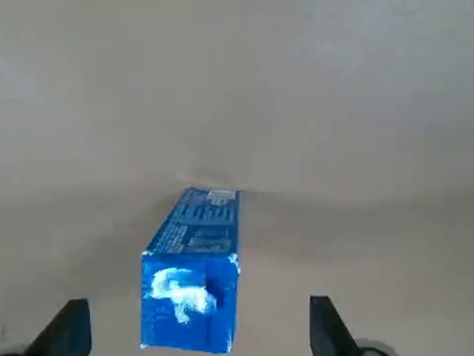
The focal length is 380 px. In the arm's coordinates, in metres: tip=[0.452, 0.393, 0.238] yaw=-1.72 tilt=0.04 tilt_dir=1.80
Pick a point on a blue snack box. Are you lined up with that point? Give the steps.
Blue snack box: pixel (192, 273)
Spot straight below the gripper: (215, 239)
Gap right in the picture ≈ -0.011 m
Gap up in the picture ≈ -0.013 m
Picture right, in the arm's axes = (cos(yaw), sin(yaw)) = (cos(-1.72), sin(-1.72)) = (-0.149, -0.989)
Picture up, in the arm's axes = (-sin(yaw), cos(yaw)) = (0.989, -0.149)
Move = gap right * picture right + gap up * picture up = -0.011 * (-0.149, -0.989) + (-0.013) * (0.989, -0.149) = (-0.011, 0.013) m
Target = tip + move = (0.452, 0.393) + (-0.011, 0.013) = (0.441, 0.406) m
Distance to move = sqrt((-0.011)^2 + 0.013^2) = 0.017 m
Lined up (within 0.02 m)? 0.017 < 0.02, so yes
